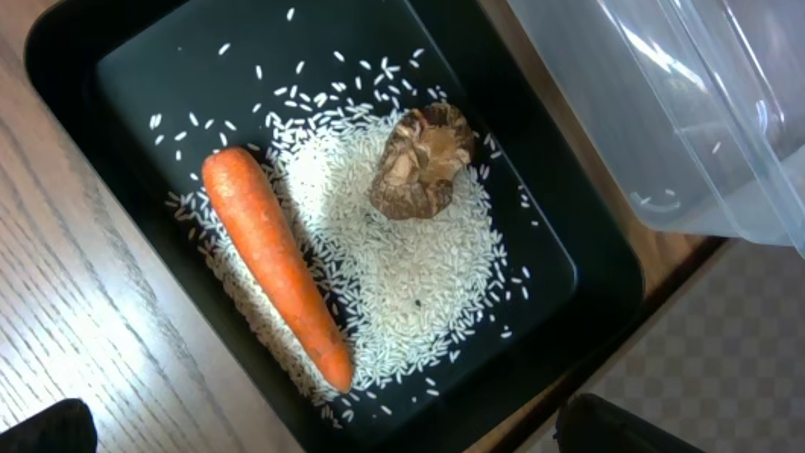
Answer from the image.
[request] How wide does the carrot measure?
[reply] about 2.3 cm
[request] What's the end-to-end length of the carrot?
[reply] about 13.2 cm
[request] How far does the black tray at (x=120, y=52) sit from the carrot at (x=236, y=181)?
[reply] about 9.4 cm
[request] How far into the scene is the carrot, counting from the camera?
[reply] about 22.6 cm
